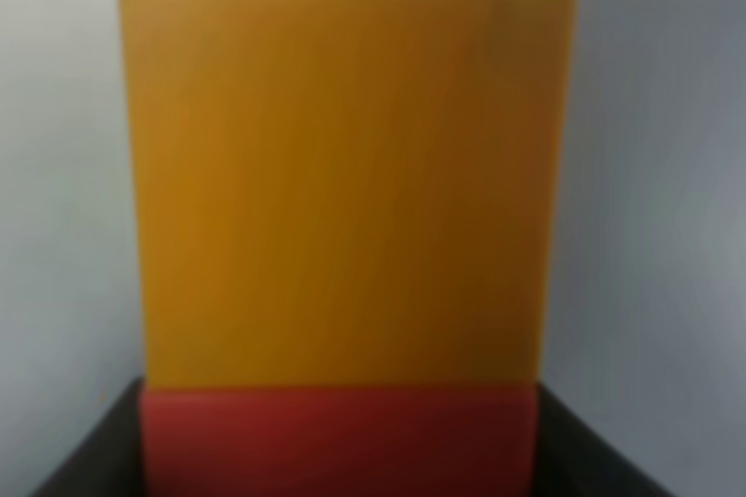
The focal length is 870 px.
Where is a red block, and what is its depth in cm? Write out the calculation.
Position in the image: (338, 460)
Edges: (145, 461), (531, 461)
Span in pixels = 531 - 145 = 386 px
Physical span ≈ 4.4 cm
Depth = focal length * physical span / span in pixels = 870 * 4.4 / 386 = 9.9 cm
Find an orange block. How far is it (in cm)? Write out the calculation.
Position in the image: (345, 181)
Edges: (136, 175), (554, 172)
Span in pixels = sqrt((554 - 136)^2 + (175 - 172)^2) = 418 px
Physical span ≈ 4.2 cm
Depth = focal length * physical span / span in pixels = 870 * 4.2 / 418 = 8.7 cm
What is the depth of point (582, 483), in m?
0.10
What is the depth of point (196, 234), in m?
0.09
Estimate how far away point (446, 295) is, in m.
0.09
